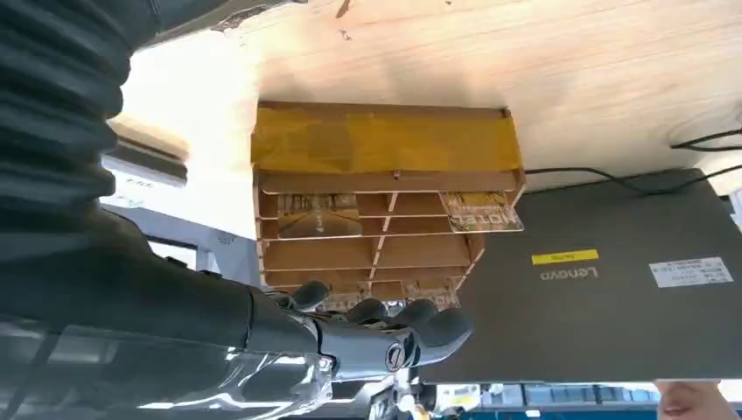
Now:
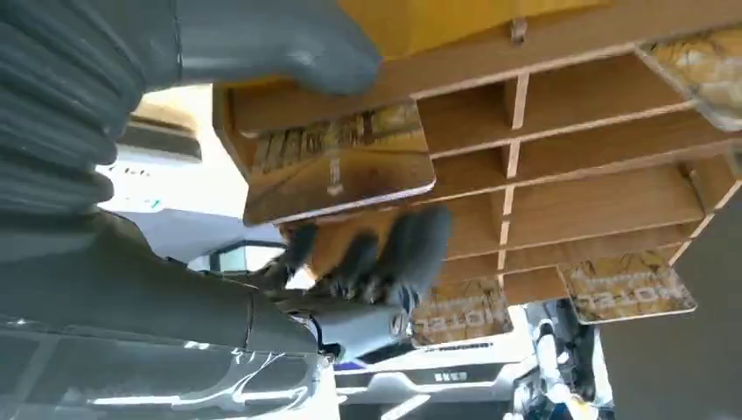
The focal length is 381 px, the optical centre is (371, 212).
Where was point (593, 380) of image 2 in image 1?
[435, 392]
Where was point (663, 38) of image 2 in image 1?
[448, 191]
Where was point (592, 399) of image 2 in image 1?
[432, 409]
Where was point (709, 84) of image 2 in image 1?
[456, 213]
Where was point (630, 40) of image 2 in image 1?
[437, 188]
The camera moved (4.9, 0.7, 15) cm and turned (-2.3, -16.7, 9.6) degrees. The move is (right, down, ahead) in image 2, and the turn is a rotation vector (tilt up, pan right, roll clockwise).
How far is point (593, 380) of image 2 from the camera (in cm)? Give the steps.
In image 1: (435, 392)
Lens distortion: small
Without the rotation = (435, 392) rotated by (2.3, 16.7, -9.6) degrees = (588, 368)
Parallax in y = 368 - 380 = -12 px
Pixels from centre = 368 - 212 = 156 px
Depth = (focal length × move down - pixels from centre × move ahead) / parallax = (381 × 0.7 - 156 × 15) / (-12) = (266.7 - 2340) / (-12) = -2073.3 / (-12) = 172.8 cm
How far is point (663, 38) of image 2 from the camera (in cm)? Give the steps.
In image 1: (448, 191)
Lens distortion: small
Without the rotation = (448, 191) rotated by (2.3, 16.7, -9.6) degrees = (568, 148)
Parallax in y = 148 - 38 = 110 px
Pixels from centre = 148 - 212 = -64 px
Depth = (focal length × move down - pixels from centre × move ahead) / parallax = (381 × 0.7 - (-64) × 15) / 110 = (266.7 - (-960)) / 110 = 1226.7 / 110 = 11.2 cm
